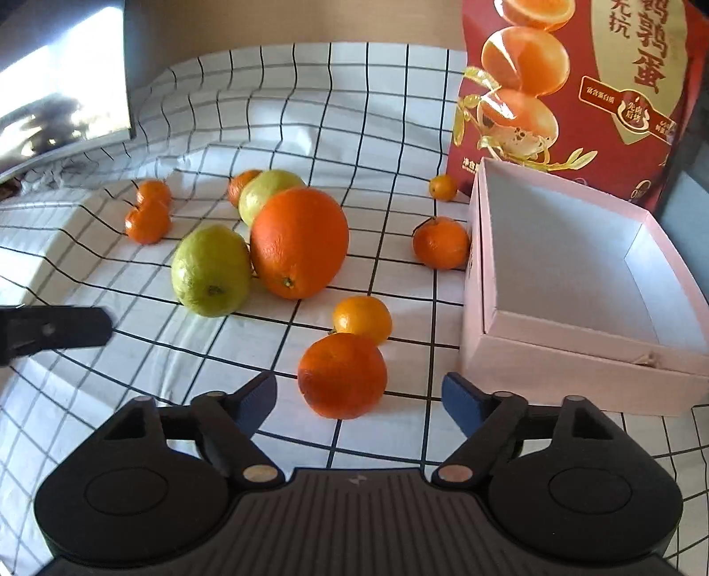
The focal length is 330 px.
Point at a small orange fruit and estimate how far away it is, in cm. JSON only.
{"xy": [343, 368], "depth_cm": 15.6}
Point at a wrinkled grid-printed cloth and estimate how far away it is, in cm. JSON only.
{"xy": [358, 118], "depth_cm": 34.2}
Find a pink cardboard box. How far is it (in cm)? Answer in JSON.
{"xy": [582, 298], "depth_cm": 23.5}
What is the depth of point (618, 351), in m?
0.131
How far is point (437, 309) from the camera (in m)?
0.230
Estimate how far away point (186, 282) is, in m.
0.185
